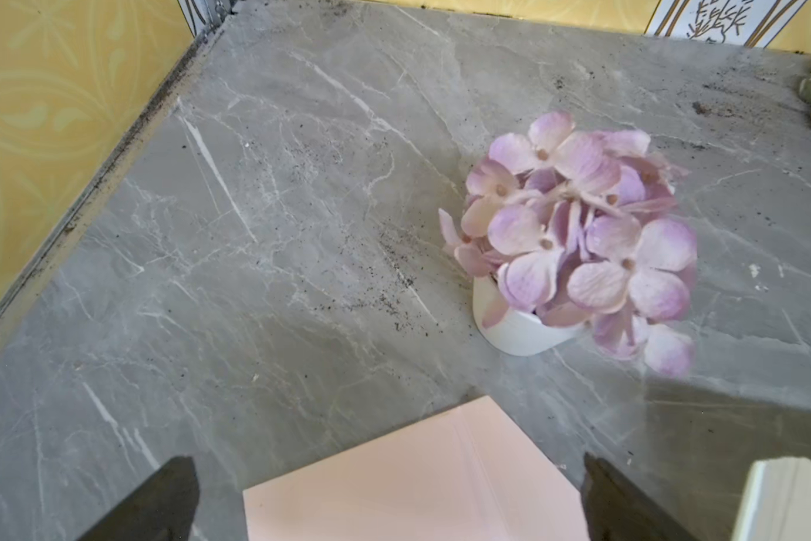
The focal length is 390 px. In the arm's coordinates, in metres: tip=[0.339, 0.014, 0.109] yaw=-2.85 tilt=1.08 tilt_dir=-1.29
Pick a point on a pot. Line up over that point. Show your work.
Pot: at (520, 335)
Spot straight below the gripper: (377, 512)
Gap right in the image ≈ 0.072 m
Gap up in the image ≈ 0.069 m
Image right, in the arm's axes = (cos(yaw), sin(yaw)) = (cos(-2.85), sin(-2.85)) = (-0.958, -0.287)
Image up, in the arm's axes = (-sin(yaw), cos(yaw)) = (0.287, -0.958)
Move = gap right × image right + gap up × image up = 0.072 × (-0.958, -0.287) + 0.069 × (0.287, -0.958) = (-0.049, -0.087) m
New position = tip + move = (0.339, 0.014) + (-0.049, -0.087) = (0.290, -0.073) m
Length of the move = √((-0.049)² + (-0.087)²) = 0.100 m
Lined up to begin with (within 0.02 m)? 0.100 ≥ 0.02, so no
